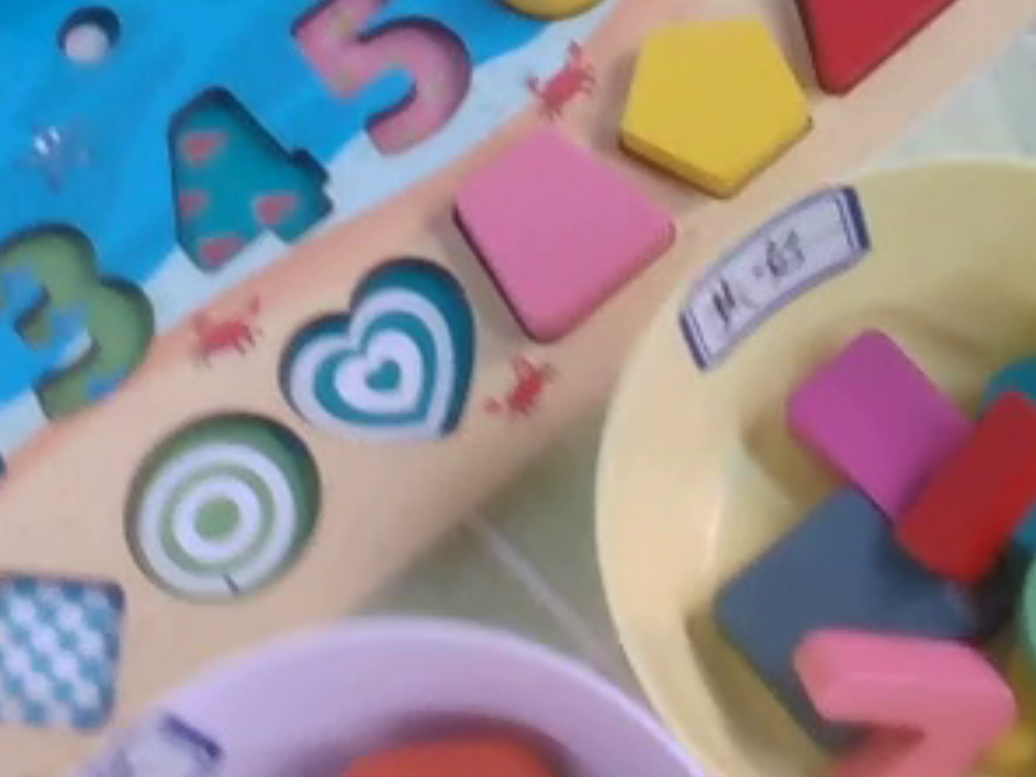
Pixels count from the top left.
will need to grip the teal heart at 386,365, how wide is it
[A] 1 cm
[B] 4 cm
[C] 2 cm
[B] 4 cm
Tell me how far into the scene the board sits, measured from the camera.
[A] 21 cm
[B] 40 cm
[B] 40 cm
